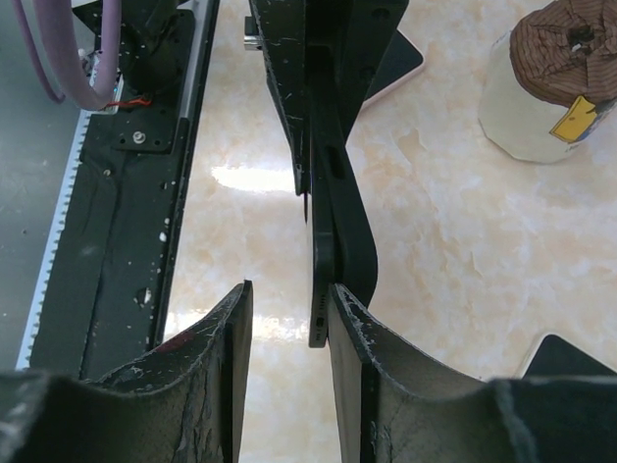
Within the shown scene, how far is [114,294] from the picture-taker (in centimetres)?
43.1

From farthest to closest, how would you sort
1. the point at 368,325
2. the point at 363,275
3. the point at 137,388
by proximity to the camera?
the point at 363,275, the point at 368,325, the point at 137,388

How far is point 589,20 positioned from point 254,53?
34.9 cm

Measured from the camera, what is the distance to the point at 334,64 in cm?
20.7

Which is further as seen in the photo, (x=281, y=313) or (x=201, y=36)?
(x=201, y=36)

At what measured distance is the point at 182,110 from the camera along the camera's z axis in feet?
1.63

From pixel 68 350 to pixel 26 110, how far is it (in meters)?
0.29

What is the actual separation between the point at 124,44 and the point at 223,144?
13.9 cm

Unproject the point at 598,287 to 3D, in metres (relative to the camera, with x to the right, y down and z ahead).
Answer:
(0.289, 0.056, 0.422)

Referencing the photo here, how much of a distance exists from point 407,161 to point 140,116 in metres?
0.31

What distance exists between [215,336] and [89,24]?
1.312ft

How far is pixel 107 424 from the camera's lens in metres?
0.04

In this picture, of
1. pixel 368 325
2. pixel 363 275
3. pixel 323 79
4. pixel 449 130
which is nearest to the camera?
pixel 368 325

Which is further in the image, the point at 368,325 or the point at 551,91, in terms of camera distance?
the point at 551,91

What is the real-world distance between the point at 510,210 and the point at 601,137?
14.1cm

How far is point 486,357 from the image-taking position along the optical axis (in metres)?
0.41

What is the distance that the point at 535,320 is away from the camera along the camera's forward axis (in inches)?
16.33

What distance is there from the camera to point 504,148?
0.46 m

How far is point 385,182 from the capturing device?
18.22 inches

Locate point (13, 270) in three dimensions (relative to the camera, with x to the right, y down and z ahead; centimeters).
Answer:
(-31.1, 4.1, 43.8)

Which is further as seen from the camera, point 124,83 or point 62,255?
point 124,83

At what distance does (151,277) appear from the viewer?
43.7cm

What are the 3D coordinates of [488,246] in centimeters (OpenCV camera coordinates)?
(18.6, 1.6, 43.8)
